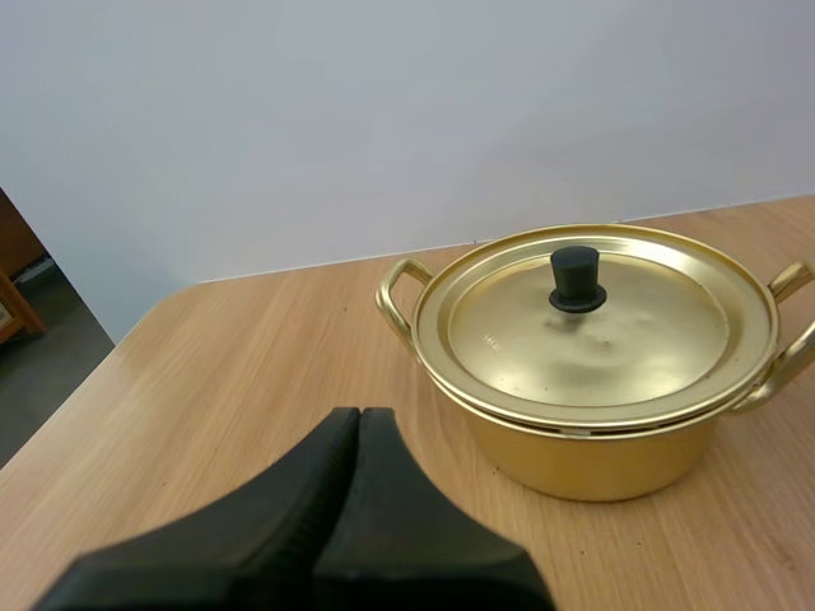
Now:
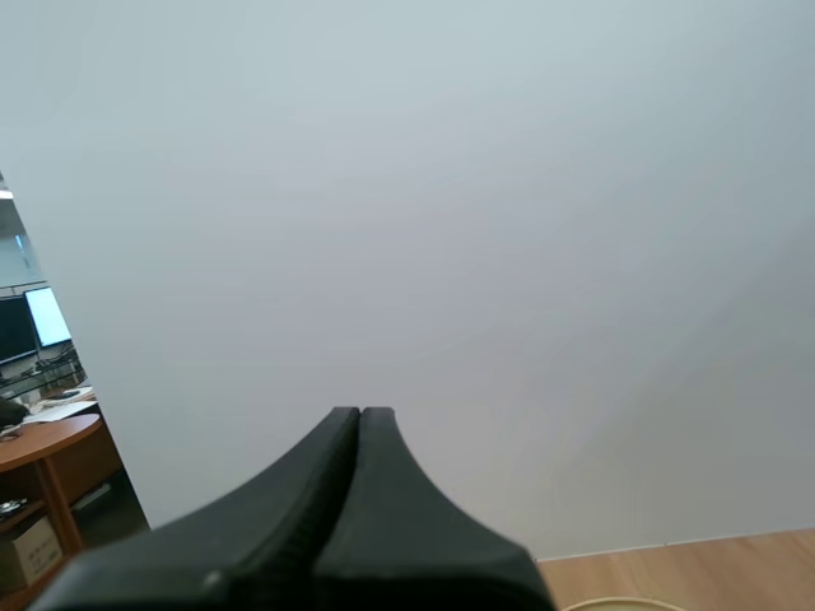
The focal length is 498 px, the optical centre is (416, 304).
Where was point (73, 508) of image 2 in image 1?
[16, 281]
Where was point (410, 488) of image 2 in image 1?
on the gripper
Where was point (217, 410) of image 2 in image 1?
[61, 36]
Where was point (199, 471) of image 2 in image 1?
[61, 131]
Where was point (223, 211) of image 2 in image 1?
out of view
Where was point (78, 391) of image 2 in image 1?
out of view
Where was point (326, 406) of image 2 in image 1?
[213, 30]
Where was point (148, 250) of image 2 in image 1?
out of view
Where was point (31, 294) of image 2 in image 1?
out of view
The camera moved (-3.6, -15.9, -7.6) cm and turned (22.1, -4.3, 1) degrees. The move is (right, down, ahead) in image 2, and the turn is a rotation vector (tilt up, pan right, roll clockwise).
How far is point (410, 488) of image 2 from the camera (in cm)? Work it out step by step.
Match in image 1: it moves with the camera, so can't triangulate
Depth ~ 7.7 cm
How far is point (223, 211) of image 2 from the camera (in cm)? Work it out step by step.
Match in image 1: out of view, so can't triangulate
Depth ~ 48.1 cm
